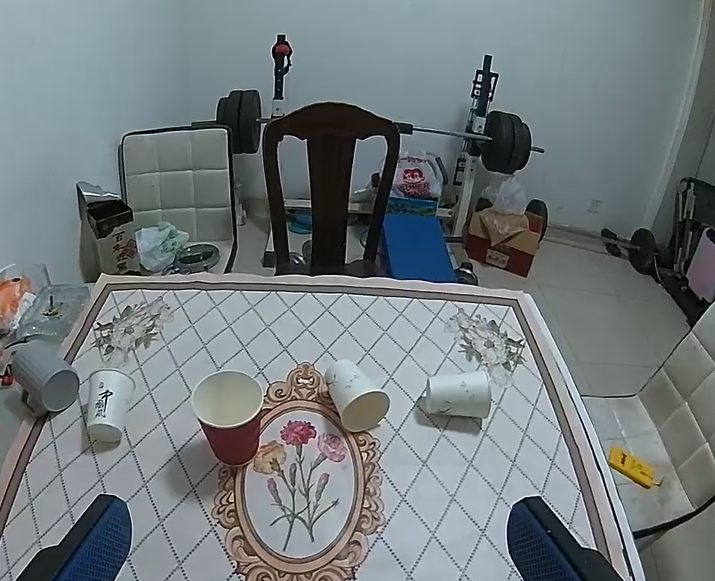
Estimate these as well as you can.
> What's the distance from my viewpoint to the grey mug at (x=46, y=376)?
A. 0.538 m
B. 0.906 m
A
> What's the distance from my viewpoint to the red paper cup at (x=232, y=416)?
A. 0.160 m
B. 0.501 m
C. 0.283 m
B
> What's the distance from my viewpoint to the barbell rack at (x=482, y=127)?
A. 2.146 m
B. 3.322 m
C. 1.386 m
A
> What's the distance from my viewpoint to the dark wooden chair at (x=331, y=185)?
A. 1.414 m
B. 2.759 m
A
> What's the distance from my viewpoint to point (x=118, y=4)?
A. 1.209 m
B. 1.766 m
A
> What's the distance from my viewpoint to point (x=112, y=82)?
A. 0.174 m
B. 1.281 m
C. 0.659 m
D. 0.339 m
B
